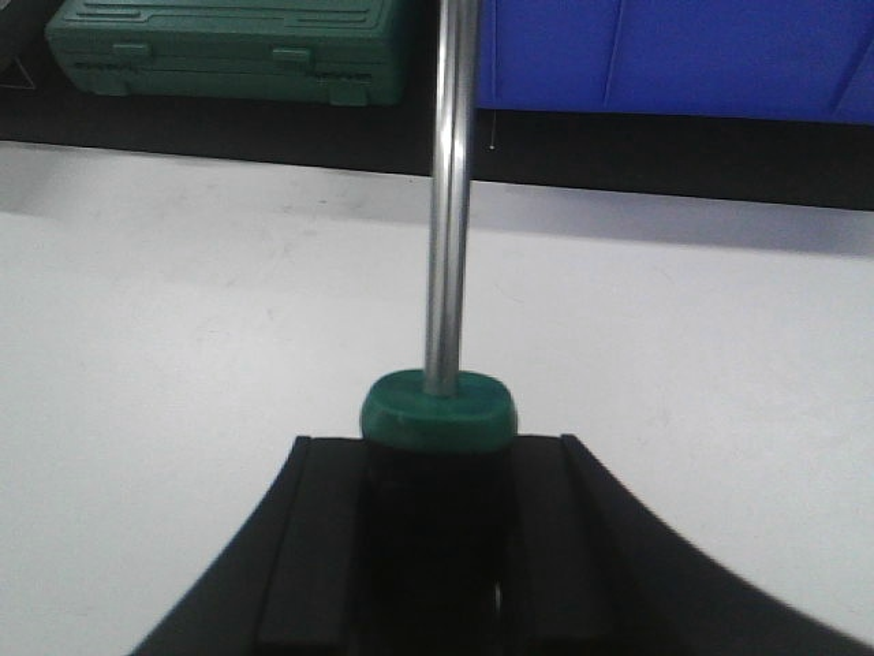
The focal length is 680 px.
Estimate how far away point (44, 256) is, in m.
0.63
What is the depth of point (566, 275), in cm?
57.5
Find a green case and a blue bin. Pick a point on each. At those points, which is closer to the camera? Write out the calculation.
Green case: at (310, 51), depth ≈ 61.8 cm
Blue bin: at (705, 58), depth ≈ 56.1 cm
Comparison: 56.1 < 61.8
Closer: blue bin
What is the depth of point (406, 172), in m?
0.66
